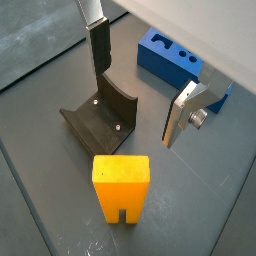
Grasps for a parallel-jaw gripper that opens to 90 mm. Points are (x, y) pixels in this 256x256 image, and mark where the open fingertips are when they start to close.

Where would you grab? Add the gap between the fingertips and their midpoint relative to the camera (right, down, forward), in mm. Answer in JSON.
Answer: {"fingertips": [[119, 227], [120, 148]], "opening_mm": 65, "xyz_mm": [-5, 45, 168]}

